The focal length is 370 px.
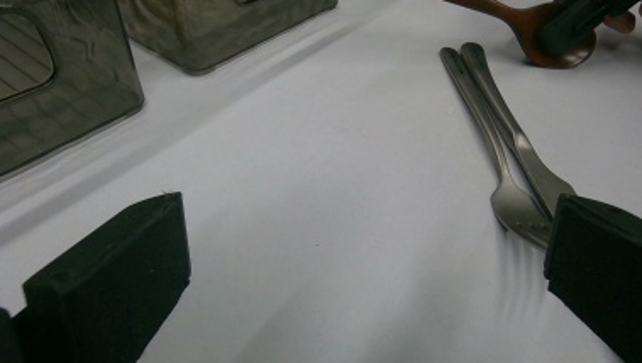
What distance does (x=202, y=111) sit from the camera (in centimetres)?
19.9

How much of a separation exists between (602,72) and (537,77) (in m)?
0.060

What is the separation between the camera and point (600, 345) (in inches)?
5.22

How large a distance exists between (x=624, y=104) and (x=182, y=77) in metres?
0.290

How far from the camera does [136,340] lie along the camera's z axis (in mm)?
66

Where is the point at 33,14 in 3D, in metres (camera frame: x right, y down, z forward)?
(-0.104, -0.060, 0.136)

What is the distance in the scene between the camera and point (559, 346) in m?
0.132

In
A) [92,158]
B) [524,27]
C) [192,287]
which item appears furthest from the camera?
[524,27]

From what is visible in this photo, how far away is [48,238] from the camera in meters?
0.143

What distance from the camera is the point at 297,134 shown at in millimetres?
194

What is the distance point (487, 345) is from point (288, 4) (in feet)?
0.747

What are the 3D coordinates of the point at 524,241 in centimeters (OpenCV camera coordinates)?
(9.0, 2.7, 15.9)

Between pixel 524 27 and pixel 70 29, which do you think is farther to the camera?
pixel 524 27

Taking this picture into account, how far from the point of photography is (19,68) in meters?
0.141

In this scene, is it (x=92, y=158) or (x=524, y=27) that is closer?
(x=92, y=158)

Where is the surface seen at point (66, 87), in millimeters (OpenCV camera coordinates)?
(-107, -40, 158)

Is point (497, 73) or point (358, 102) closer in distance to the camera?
point (358, 102)

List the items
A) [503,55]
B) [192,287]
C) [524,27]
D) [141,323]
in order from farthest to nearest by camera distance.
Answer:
[503,55] → [524,27] → [192,287] → [141,323]

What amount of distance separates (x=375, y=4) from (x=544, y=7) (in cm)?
12.8

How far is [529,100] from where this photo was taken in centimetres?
23.5

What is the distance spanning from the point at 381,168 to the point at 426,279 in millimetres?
60

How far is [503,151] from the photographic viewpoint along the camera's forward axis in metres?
0.196

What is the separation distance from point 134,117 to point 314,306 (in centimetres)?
13.3
